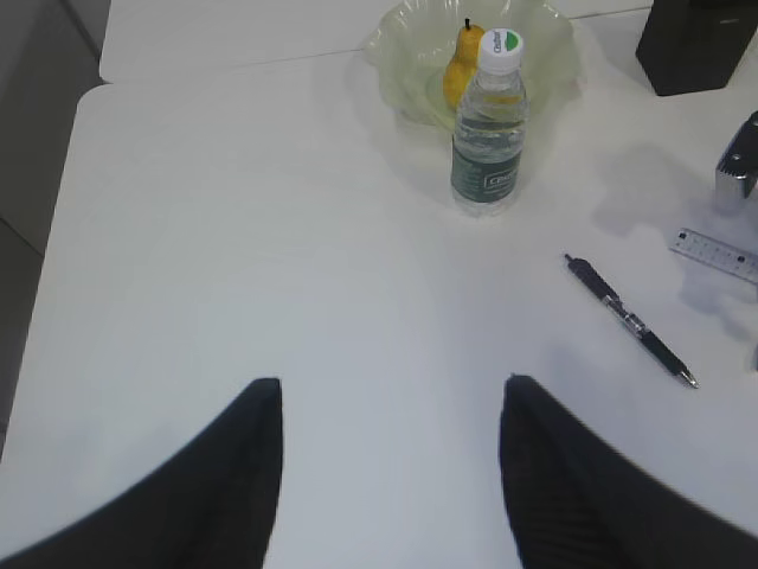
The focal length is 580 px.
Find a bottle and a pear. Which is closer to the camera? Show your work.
Bottle: at (493, 109), depth ≈ 44.9 cm
Pear: at (462, 68), depth ≈ 58.2 cm
Comparison: 44.9 < 58.2
Closer: bottle
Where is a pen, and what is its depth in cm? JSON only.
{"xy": [580, 267], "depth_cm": 51.0}
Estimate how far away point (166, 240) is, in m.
0.572
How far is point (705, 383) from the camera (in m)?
0.458
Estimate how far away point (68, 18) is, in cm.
123.9
